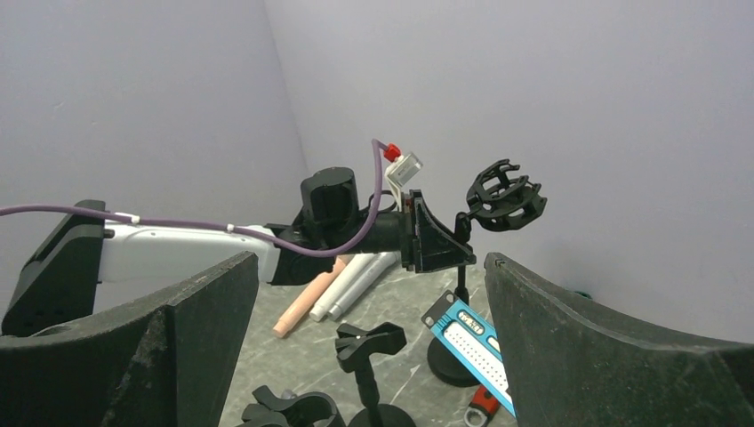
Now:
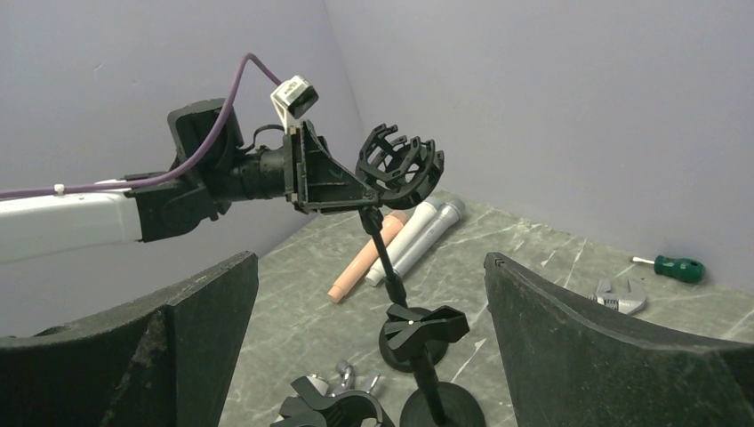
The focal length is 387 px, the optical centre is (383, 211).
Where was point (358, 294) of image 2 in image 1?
[302, 329]
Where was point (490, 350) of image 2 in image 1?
[424, 374]
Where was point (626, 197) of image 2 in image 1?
[532, 241]
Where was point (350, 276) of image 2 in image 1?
[295, 311]
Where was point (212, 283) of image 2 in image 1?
on the gripper
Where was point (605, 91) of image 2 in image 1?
[512, 155]
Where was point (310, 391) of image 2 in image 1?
[270, 396]
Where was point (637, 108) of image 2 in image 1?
[535, 169]
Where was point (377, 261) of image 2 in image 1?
[321, 297]
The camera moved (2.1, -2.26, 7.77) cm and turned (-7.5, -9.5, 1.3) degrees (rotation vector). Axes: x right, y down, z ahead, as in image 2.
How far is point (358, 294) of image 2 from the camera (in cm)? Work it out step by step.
Same point in image 1: (302, 329)
Lens distortion: small
Without the rotation = (302, 329) rotated by (7.5, 9.5, -1.3) degrees = (371, 275)
Parallax in y = 275 - 294 = -19 px
Pixels from centre = 275 - 211 = 64 px
Depth = (focal length · move down - pixels from centre · move ahead) / parallax = (387 · (-2.26) - 64 · 7.77) / (-19) = (-874.62 - 497.28) / (-19) = -1371.9 / (-19) = 72.2 cm
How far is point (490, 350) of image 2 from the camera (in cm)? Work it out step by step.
Same point in image 1: (424, 374)
Lens distortion: small
Without the rotation = (424, 374) rotated by (7.5, 9.5, -1.3) degrees = (490, 320)
Parallax in y = 320 - 350 = -30 px
Pixels from centre = 320 - 211 = 109 px
Depth = (focal length · move down - pixels from centre · move ahead) / parallax = (387 · (-2.26) - 109 · 7.77) / (-30) = (-874.62 - 846.93) / (-30) = -1721.55 / (-30) = 57.4 cm
